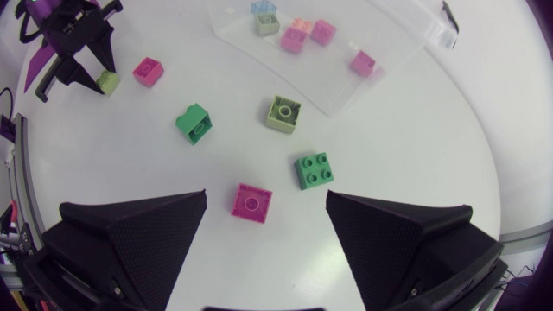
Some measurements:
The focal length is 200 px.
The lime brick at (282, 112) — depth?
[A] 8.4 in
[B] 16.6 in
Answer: [A]
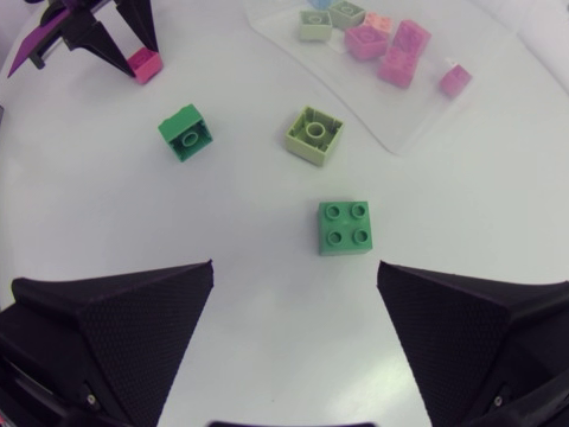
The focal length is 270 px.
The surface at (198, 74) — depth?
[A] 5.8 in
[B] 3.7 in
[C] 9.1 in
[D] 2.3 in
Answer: [C]
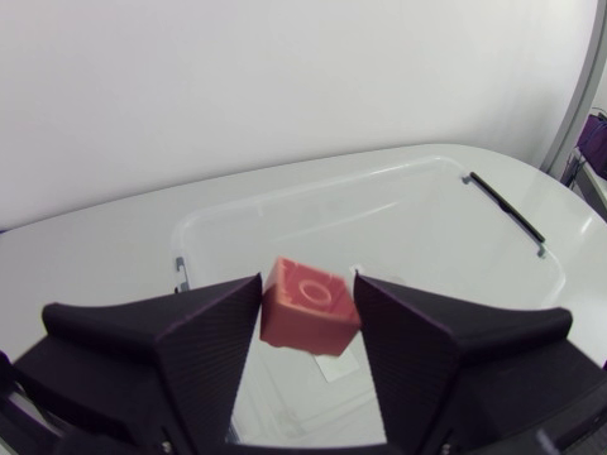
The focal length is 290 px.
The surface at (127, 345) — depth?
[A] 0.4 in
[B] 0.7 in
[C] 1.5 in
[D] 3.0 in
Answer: [C]
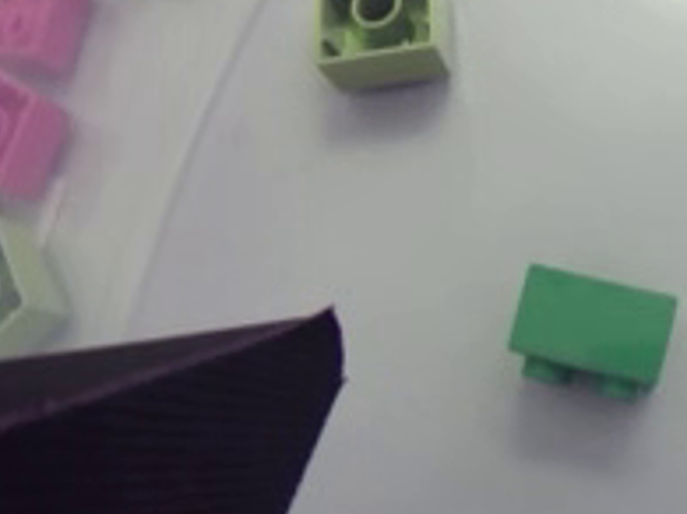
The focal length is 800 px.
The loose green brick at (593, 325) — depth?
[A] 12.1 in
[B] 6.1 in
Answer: [B]
